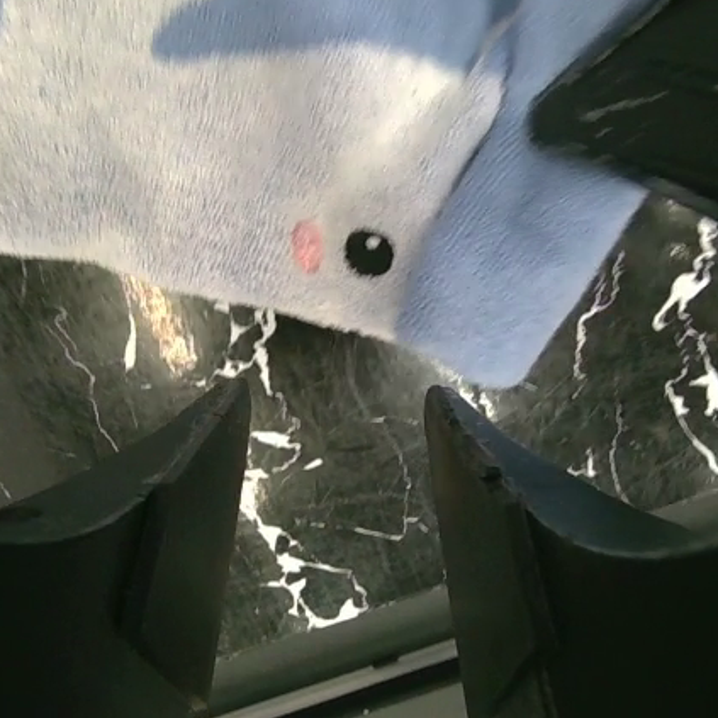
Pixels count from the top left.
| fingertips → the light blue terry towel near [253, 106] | 9 cm |
